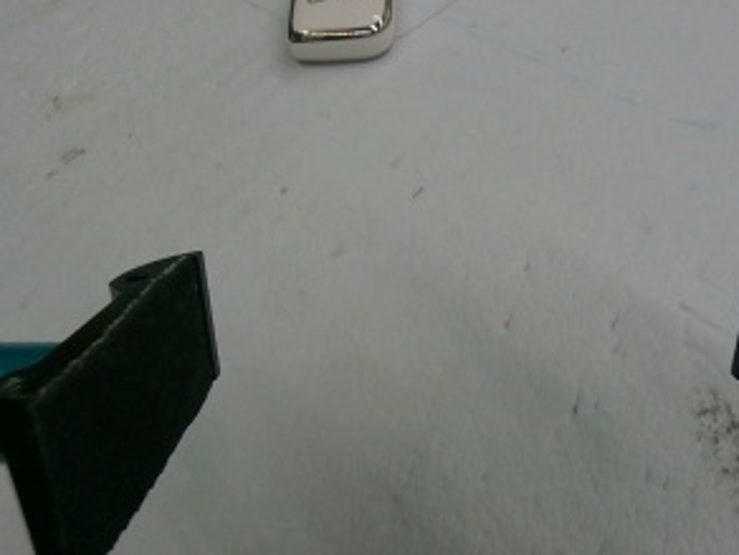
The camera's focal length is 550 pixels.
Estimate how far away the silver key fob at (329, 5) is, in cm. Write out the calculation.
Real size ≈ 3.8 cm
Edge pixels: (292, 5), (391, 5)
Size in pixels = 391 − 292 = 99 px
Depth = focal length × real size / size in pixels = 550 × 3.8 / 99 = 21.1 cm
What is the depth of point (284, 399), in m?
0.14
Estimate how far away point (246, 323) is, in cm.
15.5
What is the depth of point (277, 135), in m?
0.19
